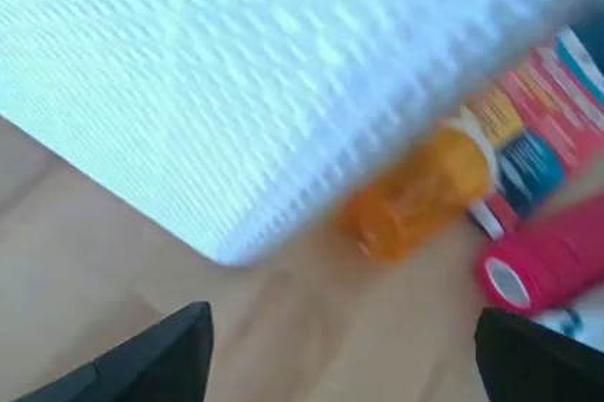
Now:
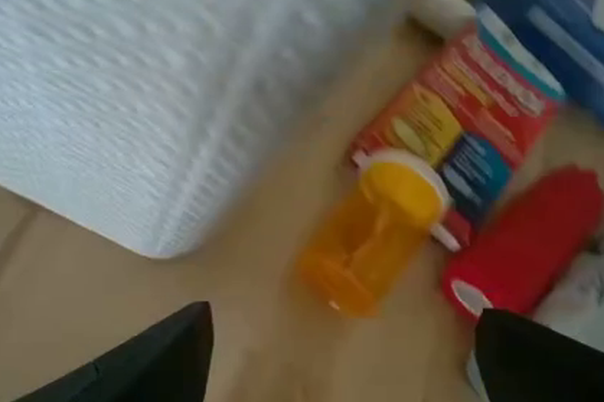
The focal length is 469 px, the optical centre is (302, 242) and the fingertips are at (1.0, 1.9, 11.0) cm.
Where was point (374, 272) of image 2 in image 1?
[412, 220]
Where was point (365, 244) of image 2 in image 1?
[409, 192]
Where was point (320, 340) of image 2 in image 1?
[347, 279]
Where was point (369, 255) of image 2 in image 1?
[411, 204]
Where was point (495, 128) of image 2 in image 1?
[556, 134]
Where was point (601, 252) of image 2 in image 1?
out of view
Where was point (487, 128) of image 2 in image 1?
[549, 132]
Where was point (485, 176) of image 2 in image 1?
[539, 173]
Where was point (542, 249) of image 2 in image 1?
[586, 249]
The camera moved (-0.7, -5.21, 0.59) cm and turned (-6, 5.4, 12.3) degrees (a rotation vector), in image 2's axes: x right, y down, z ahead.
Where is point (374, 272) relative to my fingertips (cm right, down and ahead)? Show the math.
In image 1: (412, 220)
Lens distortion: small
With the camera's turn undone = (412, 220) rotated by (6, -5.4, -12.3) degrees = (355, 153)
Shift in y = 153 − 272 = -119 px
Pixels from centre = 153 − 242 = -89 px
Depth = (focal length × move down − pixels from centre × move ahead) / shift = (469 × (-5.21) − (-89) × 0.59) / (-119) = (-2443.49 − (-52.51)) / (-119) = -2390.98 / (-119) = 20.1 cm
Right of the camera = (x − centre x) × depth / focal length = (374 − 302) × 20.1 / 469 = 3.1 cm
Down from the camera = (y − centre y) × depth / focal length = (272 − 242) × 20.1 / 469 = 1.3 cm
Offset = (right, down, depth) − fingertips = (3.1, 1.3, 20.1) − (1.0, 1.9, 11.0) = (2.1, -0.6, 9.1) cm
Between the fingers? no
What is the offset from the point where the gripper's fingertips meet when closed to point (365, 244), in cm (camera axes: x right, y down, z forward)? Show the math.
In image 1: (409, 192)
Lens distortion: small
With the camera's turn undone = (409, 192) rotated by (6, -5.4, -12.3) degrees = (347, 126)
Shift in y = 126 − 244 = -118 px
Pixels from centre = 126 − 242 = -116 px
Depth = (focal length × move down − pixels from centre × move ahead) / shift = (469 × (-5.21) − (-116) × 0.59) / (-118) = (-2443.49 − (-68.44)) / (-118) = -2375.05 / (-118) = 20.1 cm
Right of the camera = (x − centre x) × depth / focal length = (365 − 302) × 20.1 / 469 = 2.7 cm
Down from the camera = (y − centre y) × depth / focal length = (244 − 242) × 20.1 / 469 = 0.1 cm
Offset = (right, down, depth) − fingertips = (2.7, 0.1, 20.1) − (1.0, 1.9, 11.0) = (1.7, -1.8, 9.1) cm
Between the fingers? no
